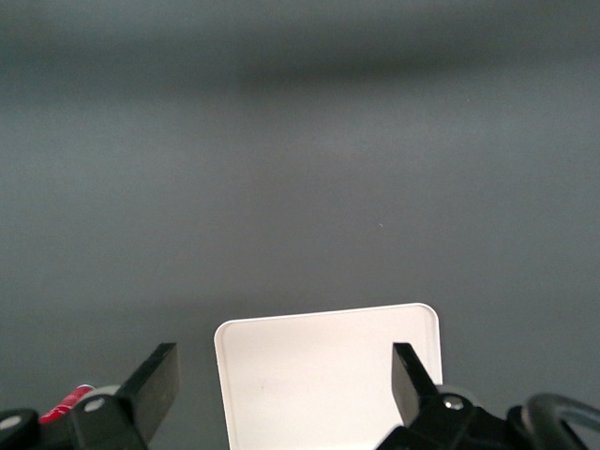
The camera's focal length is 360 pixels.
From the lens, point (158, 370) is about one hundred twenty-three millimetres away.
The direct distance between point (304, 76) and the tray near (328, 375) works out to five hundred seven millimetres.
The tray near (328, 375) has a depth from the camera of six hundred twenty-eight millimetres.
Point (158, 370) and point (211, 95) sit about five hundred forty-six millimetres from each other.
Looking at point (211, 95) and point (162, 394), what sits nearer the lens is point (162, 394).
